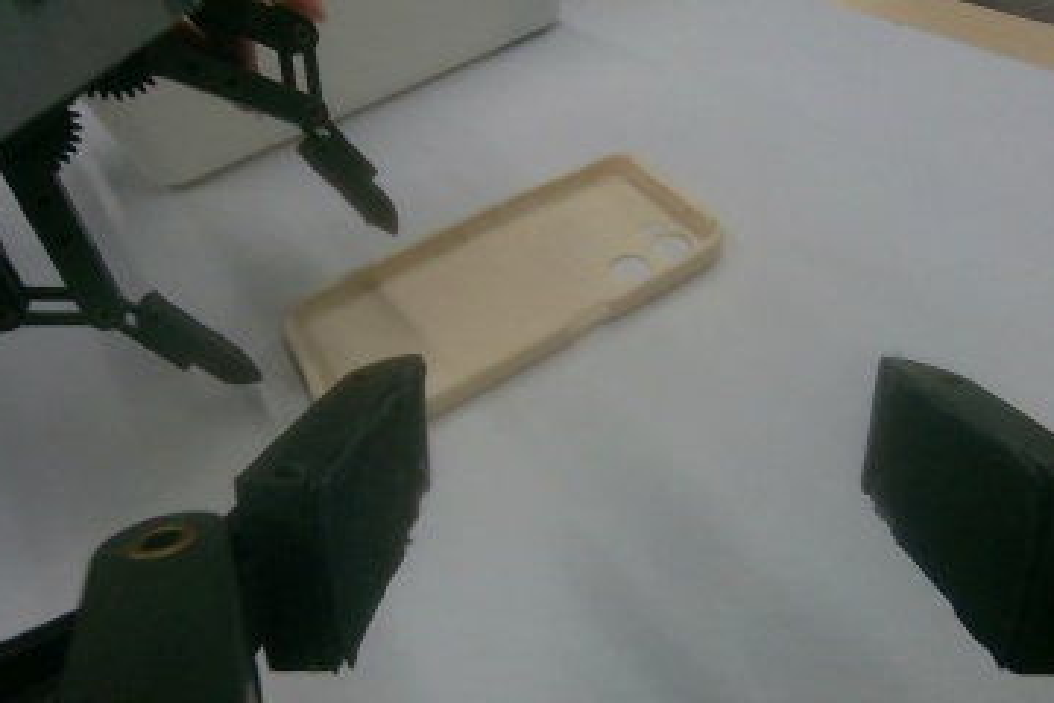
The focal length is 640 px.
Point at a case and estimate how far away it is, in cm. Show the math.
Location: (513, 276)
Edges: (307, 388), (684, 200)
Apparent size = √((684 - 307)² + (388 - 200)²) = 421 px
Actual size ≈ 17.1 cm
Depth = focal length · actual size / apparent size = 640 · 17.1 / 421 = 26.0 cm
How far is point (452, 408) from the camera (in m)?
0.224
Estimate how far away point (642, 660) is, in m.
0.166
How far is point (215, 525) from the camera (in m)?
0.065
